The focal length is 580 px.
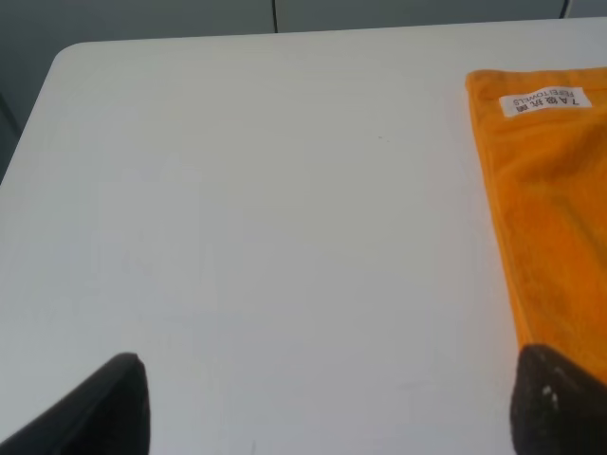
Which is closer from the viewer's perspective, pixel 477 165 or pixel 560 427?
pixel 560 427

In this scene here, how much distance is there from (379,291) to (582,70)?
0.288 metres

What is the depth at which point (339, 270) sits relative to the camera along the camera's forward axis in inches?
17.51

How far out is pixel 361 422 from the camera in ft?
1.215

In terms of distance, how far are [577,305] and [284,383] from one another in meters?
0.206

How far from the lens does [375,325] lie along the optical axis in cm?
41.4

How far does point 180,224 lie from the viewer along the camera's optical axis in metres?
0.480

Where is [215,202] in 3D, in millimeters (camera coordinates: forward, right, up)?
(493, -74, 19)

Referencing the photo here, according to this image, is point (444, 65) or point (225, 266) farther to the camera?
point (444, 65)

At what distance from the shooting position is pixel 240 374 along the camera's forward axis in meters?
0.394

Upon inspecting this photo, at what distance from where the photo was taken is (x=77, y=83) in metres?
0.603

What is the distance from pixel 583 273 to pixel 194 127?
35.7 centimetres

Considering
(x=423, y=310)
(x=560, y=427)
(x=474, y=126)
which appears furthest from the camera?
(x=474, y=126)

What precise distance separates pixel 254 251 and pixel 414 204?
0.460 ft

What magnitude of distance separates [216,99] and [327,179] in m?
0.156

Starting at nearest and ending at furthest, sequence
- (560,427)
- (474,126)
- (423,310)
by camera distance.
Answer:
(560,427)
(423,310)
(474,126)

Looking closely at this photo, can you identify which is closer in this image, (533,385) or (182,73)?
(533,385)

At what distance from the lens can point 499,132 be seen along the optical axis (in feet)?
1.633

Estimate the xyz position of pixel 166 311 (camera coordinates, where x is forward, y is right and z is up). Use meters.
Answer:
(0.428, -0.100, -0.064)

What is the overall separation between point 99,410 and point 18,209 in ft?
1.513

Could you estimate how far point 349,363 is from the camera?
39.6 cm

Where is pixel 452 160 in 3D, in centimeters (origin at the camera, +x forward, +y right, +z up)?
(51.4, 13.4, 5.7)

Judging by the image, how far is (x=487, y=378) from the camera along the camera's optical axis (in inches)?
15.22
